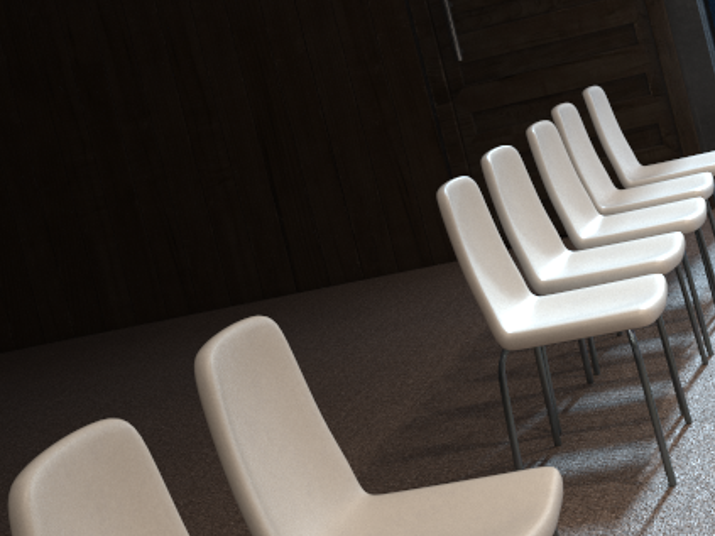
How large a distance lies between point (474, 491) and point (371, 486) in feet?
6.16

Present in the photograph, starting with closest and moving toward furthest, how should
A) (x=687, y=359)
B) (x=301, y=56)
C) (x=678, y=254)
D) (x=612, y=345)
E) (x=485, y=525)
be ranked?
(x=485, y=525), (x=678, y=254), (x=687, y=359), (x=612, y=345), (x=301, y=56)

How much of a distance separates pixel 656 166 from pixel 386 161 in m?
2.17

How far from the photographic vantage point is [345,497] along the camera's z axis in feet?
10.0

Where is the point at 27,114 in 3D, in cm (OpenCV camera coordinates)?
(-201, -95, 917)

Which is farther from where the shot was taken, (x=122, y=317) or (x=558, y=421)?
(x=122, y=317)

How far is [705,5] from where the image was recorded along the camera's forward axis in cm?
803

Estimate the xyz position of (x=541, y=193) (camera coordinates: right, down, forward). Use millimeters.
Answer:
(1028, -412, 8270)

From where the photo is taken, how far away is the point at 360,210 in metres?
8.60

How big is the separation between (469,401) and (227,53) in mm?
3792

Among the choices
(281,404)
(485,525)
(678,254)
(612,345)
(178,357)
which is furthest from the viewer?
(178,357)

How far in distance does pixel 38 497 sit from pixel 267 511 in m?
0.68

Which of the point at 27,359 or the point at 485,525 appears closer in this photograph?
the point at 485,525

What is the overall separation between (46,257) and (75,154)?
0.68 m

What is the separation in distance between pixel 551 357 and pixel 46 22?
14.9ft

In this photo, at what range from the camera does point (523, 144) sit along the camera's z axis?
823 cm

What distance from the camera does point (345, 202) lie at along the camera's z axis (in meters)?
8.64

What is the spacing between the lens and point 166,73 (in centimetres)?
881

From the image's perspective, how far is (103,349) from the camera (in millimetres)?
8725

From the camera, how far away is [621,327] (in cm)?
406

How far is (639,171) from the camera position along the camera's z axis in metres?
6.67

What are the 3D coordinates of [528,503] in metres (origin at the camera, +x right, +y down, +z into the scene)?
(0.32, 0.43, 2.84)

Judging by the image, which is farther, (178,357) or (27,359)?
(27,359)
